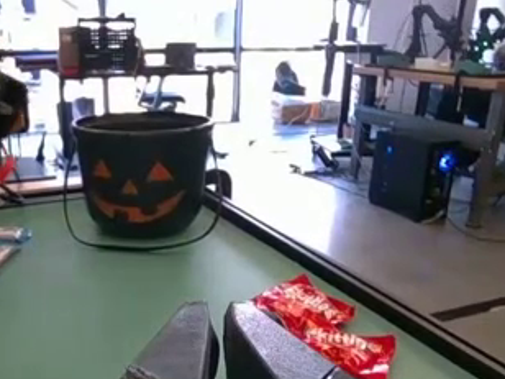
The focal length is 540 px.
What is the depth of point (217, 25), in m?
4.10
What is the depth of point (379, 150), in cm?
345.2
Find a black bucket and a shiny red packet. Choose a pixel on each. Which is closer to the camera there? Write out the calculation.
Black bucket: at (141, 148), depth ≈ 55.7 cm
Shiny red packet: at (292, 299), depth ≈ 44.9 cm
Depths: 44.9 < 55.7
Closer to the camera: shiny red packet
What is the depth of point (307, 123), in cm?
456.7
